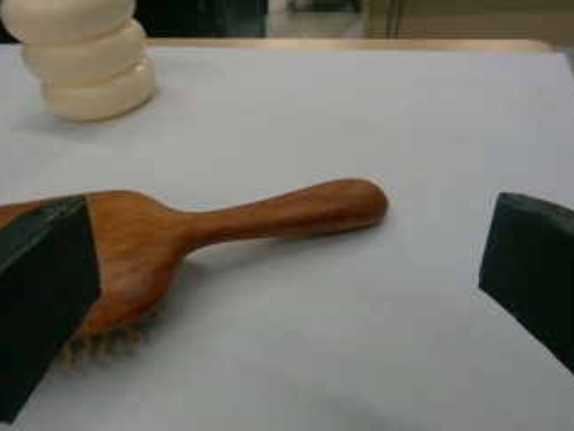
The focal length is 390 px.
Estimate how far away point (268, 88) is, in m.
0.347
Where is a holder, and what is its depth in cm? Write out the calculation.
Position in the image: (83, 61)
Opposite edges: (24, 61), (149, 61)
Apparent size = 149 − 24 = 125 px
Real size ≈ 9.9 cm
Depth = focal length × real size / apparent size = 390 × 9.9 / 125 = 30.9 cm
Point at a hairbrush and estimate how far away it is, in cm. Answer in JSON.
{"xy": [151, 234], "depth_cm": 16.1}
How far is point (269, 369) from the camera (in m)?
0.145
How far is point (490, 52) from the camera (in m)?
0.342
